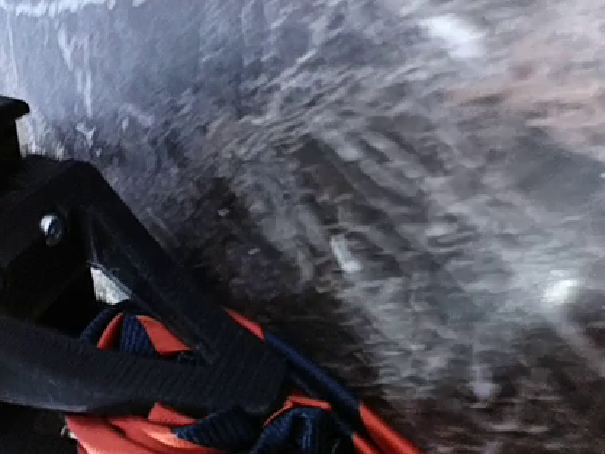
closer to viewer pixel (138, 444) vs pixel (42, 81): pixel (138, 444)
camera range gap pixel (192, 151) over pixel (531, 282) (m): 0.052
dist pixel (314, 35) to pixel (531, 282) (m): 0.049
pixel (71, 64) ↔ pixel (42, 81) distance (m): 0.046
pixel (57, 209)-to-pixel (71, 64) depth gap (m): 0.052
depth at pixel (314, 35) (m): 0.075
